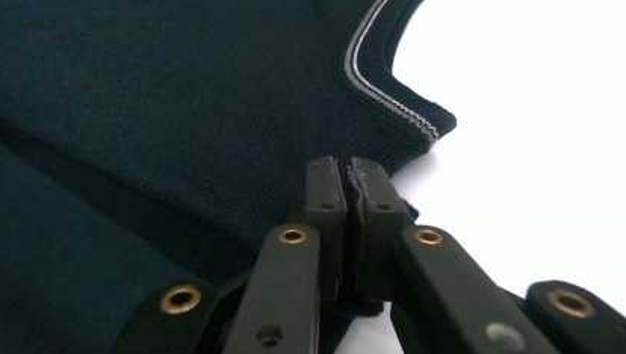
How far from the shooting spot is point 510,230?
13.8 centimetres

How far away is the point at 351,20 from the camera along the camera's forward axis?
213 millimetres

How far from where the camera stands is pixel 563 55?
208 mm

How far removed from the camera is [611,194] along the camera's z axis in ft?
0.49

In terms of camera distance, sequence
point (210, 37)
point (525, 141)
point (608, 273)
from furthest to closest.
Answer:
point (210, 37), point (525, 141), point (608, 273)

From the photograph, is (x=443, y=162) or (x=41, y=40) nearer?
(x=443, y=162)

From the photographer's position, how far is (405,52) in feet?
0.70

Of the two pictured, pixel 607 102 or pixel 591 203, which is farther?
pixel 607 102

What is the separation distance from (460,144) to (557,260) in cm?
6.7

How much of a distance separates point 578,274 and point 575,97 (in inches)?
4.50

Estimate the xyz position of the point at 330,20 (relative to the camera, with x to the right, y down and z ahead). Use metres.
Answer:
(0.012, -0.104, 0.218)

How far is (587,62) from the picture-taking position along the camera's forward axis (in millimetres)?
203

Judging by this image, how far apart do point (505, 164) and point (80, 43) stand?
26.7 centimetres

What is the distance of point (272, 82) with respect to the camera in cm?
18.3

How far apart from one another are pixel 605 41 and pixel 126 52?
31.2 centimetres

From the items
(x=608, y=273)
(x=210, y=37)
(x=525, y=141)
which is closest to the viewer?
(x=608, y=273)

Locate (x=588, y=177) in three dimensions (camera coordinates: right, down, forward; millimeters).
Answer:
(131, 0, 154)

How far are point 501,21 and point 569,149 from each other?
11.6 centimetres

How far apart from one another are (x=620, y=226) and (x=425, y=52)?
5.46 inches

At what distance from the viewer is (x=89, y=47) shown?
212 mm

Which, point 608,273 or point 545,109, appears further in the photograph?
point 545,109

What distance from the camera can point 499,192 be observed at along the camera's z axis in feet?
0.49

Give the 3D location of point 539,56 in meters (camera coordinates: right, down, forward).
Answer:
(0.145, -0.077, 0.208)
